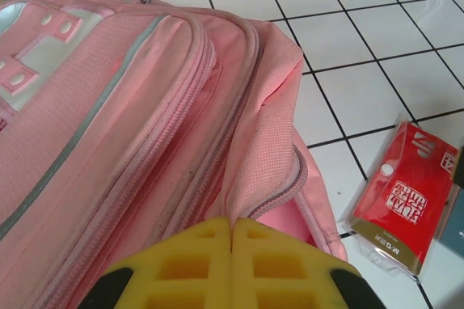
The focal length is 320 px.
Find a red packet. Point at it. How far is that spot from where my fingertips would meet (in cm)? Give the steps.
Where the fingertips would meet: at (232, 233), depth ≈ 9.4 cm
Red packet: at (396, 212), depth ≈ 32.9 cm
Forward = object depth - fingertip depth = 32.9 - 9.4 = 23.5 cm
Right of the fingertips ≈ 17.4 cm
Down from the fingertips ≈ 6.5 cm
Straight-line distance = √(forward² + right² + down²) = √(23.5² + 17.4² + 6.5²) = 30.0 cm
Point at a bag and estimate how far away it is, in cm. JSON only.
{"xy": [168, 122], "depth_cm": 14.7}
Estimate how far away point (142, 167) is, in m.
0.142
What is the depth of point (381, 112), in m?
0.401
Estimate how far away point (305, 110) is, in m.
0.394
